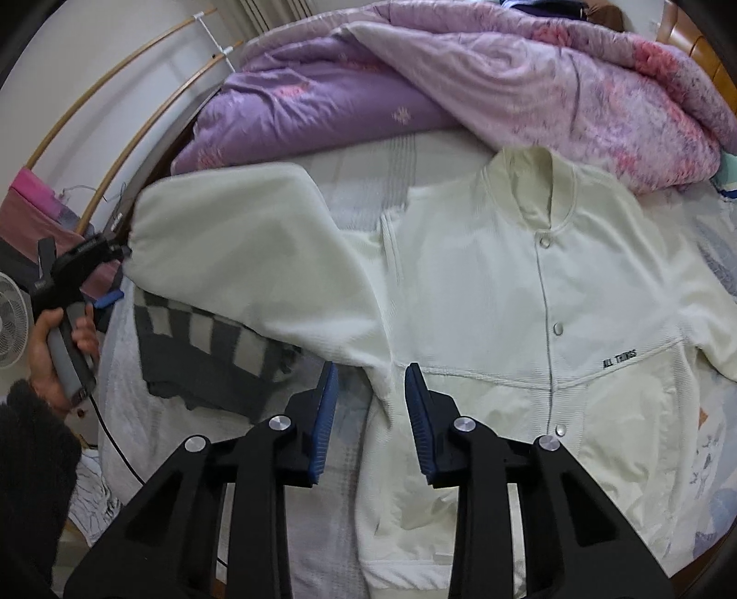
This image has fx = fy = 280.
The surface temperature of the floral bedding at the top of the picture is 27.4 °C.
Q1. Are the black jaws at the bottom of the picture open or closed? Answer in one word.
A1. Open

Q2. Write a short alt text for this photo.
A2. A cream jacket lies spread out on a bed while a hand-held gripper pulls at one of its sleeves.

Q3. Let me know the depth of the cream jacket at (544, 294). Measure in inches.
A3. 12.9 in.

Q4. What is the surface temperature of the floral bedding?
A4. 27.4 °C

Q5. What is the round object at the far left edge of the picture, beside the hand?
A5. A white fan

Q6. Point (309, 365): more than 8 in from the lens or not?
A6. Yes.

